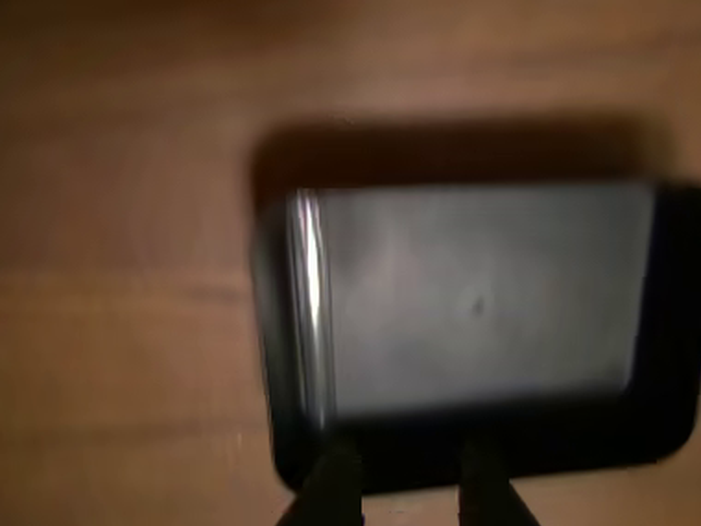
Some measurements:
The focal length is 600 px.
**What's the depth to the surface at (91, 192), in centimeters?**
Roughly 24.7 cm.

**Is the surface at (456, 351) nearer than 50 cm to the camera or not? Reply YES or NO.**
YES

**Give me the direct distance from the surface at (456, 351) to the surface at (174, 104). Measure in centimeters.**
16.1 cm or so.

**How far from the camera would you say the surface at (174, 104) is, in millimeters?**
238 mm, roughly.

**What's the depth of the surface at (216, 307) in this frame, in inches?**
That's 10.5 in.

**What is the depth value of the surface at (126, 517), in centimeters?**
Around 29.7 cm.

